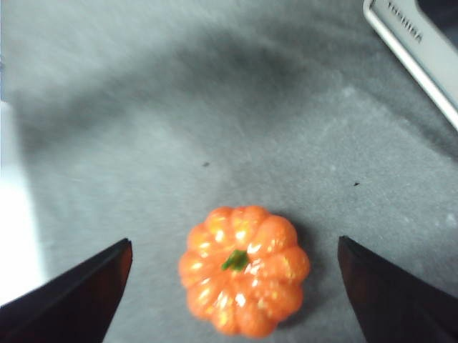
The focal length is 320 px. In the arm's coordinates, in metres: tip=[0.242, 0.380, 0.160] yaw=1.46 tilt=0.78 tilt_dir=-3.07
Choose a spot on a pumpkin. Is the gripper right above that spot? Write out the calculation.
Pumpkin: pixel (245, 279)
Spot straight below the gripper: (257, 269)
Error right in the image ≈ -0.007 m
Error up in the image ≈ -0.006 m
Image right, in the arm's axes = (cos(yaw), sin(yaw)) = (cos(1.46), sin(1.46)) = (0.111, 0.994)
Image up, in the arm's axes = (-sin(yaw), cos(yaw)) = (-0.994, 0.111)
Move = error right × image right + error up × image up = -0.007 × (0.111, 0.994) + (-0.006) × (-0.994, 0.111) = (0.005, -0.008) m
New position = tip + move = (0.242, 0.380) + (0.005, -0.008) = (0.247, 0.372) m
Distance to move = √(0.005² + (-0.008)²) = 0.009 m
Lined up (within 0.02 m)? 0.009 < 0.02, so yes
